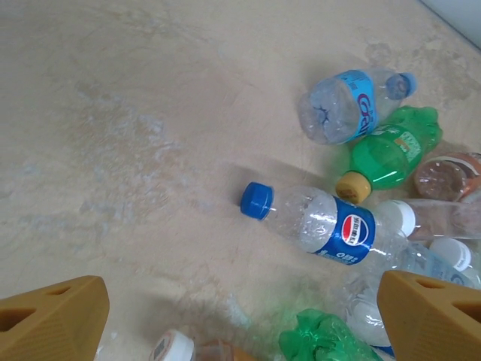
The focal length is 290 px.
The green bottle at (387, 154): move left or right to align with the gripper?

left

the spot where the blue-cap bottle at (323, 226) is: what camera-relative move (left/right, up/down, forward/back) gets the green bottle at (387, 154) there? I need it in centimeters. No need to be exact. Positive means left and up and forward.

(8, -6, -5)

